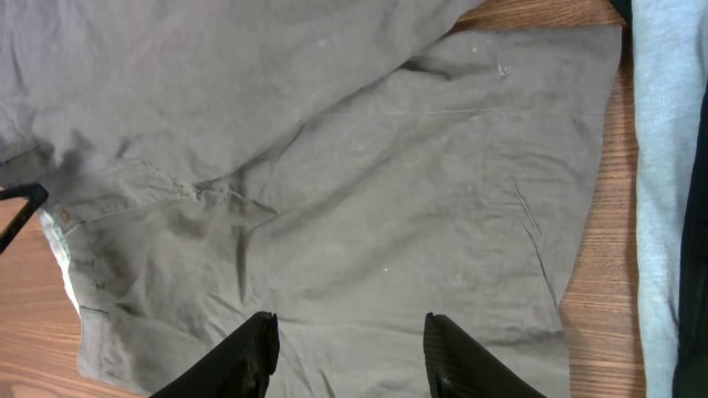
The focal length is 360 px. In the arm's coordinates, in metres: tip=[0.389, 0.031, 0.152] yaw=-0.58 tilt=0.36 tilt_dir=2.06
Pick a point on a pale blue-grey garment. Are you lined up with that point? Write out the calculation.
Pale blue-grey garment: at (669, 21)
Where the gripper would land: (426, 190)
Gap right in the image ≈ 0.113 m
Gap up in the image ≈ 0.096 m
Image right, in the arm's axes = (cos(yaw), sin(yaw)) = (cos(-0.58), sin(-0.58)) = (0.836, -0.548)
Image up, in the arm's axes = (-sin(yaw), cos(yaw)) = (0.548, 0.836)
Move = gap right × image right + gap up × image up = 0.113 × (0.836, -0.548) + 0.096 × (0.548, 0.836) = (0.147, 0.018) m
Target = tip + move = (0.389, 0.031) + (0.147, 0.018) = (0.536, 0.049) m
Distance to move = √(0.147² + 0.018²) = 0.148 m
Lined up (within 0.02 m)? 0.148 ≥ 0.02, so no
